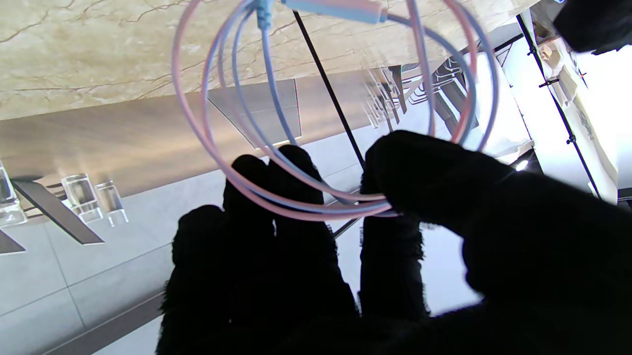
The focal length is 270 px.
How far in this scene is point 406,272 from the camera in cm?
11.4

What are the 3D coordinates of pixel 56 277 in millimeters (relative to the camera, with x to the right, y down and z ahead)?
(-331, 128, 339)

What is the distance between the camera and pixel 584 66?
8.109ft

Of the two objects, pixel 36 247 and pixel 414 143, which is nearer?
pixel 414 143

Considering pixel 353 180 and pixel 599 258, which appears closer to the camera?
pixel 599 258

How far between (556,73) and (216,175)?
7.582 feet

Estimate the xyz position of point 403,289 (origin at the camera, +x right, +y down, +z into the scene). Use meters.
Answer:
(0.036, 0.046, 0.109)

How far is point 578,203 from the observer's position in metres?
0.050

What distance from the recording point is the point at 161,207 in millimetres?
407

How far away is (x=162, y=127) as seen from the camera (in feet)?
1.410

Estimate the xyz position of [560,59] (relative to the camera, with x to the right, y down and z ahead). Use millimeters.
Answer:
(1751, -848, 1900)

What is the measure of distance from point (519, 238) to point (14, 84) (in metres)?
0.420

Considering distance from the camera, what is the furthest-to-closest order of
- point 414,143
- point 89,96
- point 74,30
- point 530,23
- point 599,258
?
1. point 530,23
2. point 89,96
3. point 74,30
4. point 414,143
5. point 599,258

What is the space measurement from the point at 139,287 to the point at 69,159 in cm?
20.6

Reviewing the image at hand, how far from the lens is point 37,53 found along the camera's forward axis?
24.5 centimetres

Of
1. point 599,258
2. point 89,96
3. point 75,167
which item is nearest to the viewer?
point 599,258

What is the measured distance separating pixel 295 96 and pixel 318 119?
0.075 m

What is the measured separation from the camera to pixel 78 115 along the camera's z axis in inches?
14.35

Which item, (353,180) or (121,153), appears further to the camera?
(353,180)

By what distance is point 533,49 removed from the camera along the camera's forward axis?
161.1cm

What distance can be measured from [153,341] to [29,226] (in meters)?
0.221

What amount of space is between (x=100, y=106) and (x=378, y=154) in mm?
433

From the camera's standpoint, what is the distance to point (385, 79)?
2.980ft
